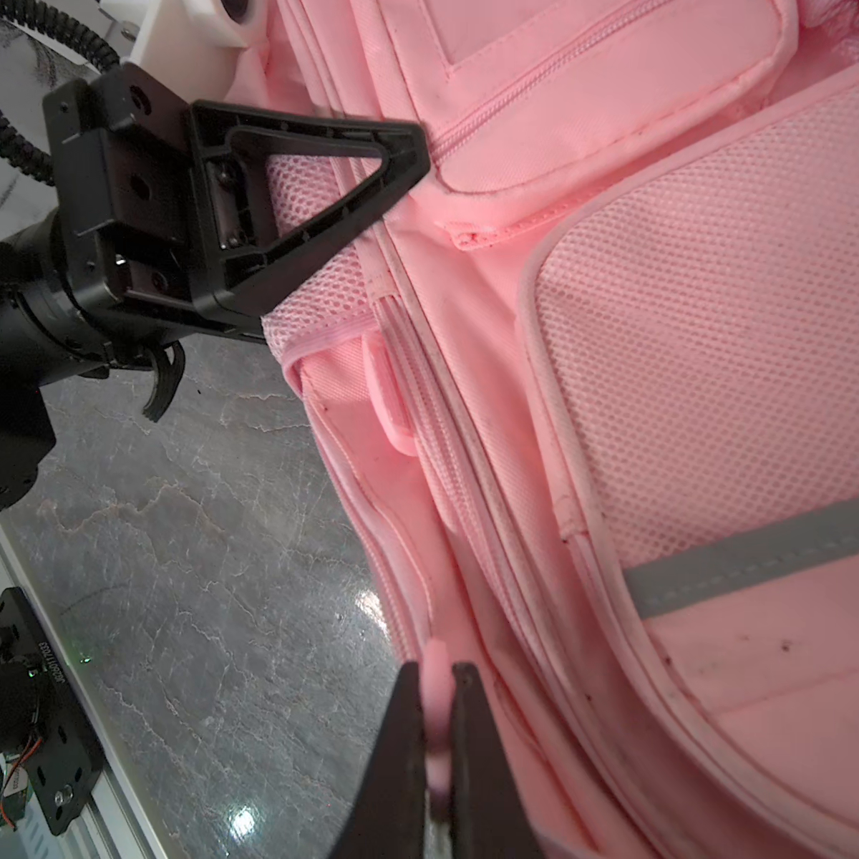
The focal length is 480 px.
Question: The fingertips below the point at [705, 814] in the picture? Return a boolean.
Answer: false

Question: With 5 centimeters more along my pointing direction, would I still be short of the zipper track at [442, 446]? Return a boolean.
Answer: true

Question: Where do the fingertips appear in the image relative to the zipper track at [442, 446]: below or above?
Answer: below

